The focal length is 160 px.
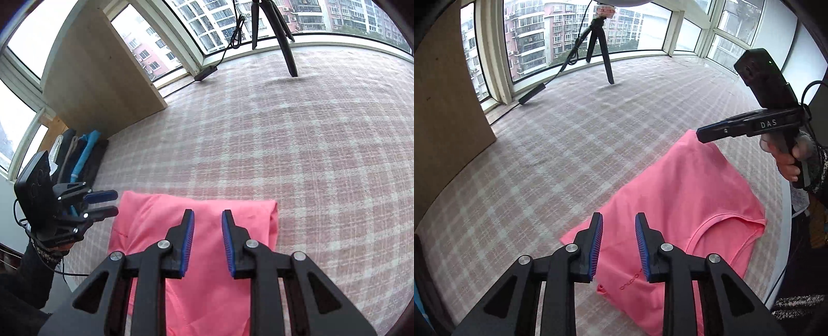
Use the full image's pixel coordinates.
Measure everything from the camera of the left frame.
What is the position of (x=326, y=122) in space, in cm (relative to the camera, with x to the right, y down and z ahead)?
(16.2, -6.7, 16.4)

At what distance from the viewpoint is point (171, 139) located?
294mm

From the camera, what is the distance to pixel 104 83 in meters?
0.325

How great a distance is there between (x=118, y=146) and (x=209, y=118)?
29.6 cm

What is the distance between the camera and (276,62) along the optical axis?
261 mm

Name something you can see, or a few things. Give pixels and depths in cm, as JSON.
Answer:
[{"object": "wooden board", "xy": [104, 77], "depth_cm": 31.0}]

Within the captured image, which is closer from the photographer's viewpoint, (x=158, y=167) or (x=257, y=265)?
(x=257, y=265)

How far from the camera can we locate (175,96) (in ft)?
1.215

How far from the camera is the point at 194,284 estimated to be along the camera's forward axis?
138 mm

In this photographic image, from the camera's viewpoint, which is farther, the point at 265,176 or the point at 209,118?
the point at 209,118

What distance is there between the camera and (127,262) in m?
0.065

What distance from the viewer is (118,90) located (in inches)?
13.43

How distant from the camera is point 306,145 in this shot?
16.9 centimetres

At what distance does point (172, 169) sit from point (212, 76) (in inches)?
9.87

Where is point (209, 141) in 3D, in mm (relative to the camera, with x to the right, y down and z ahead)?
(3, -46, 246)

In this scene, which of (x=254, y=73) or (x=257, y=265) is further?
(x=254, y=73)

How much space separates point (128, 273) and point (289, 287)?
0.080 m

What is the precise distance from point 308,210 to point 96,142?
599 millimetres
